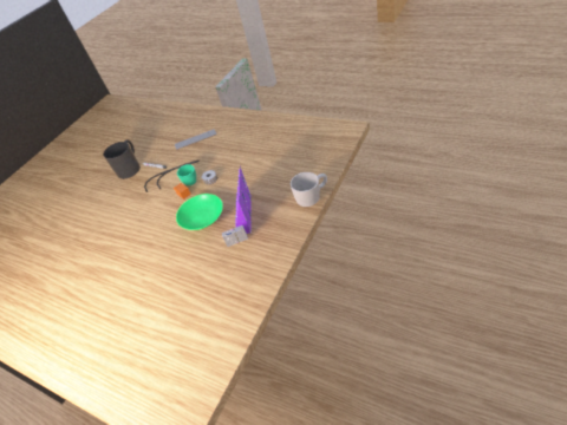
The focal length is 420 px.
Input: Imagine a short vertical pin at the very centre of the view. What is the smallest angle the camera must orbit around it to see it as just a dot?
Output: 45 degrees
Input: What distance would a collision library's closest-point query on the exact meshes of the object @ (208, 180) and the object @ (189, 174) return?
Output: 1.6 cm
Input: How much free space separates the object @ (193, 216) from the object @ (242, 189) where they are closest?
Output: 3.6 cm
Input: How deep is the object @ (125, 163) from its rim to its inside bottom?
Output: 8.3 cm
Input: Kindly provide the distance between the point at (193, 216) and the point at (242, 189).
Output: 18.0 cm
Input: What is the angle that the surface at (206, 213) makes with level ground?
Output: 1 degree
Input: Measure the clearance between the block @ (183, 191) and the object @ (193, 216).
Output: 4.1 cm
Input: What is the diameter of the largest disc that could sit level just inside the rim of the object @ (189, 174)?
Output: 4.7 cm
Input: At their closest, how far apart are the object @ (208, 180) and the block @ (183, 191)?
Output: 5.2 cm
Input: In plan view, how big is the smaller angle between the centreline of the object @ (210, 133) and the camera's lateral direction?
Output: 20 degrees
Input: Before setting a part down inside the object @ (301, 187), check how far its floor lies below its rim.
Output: 5.6 cm
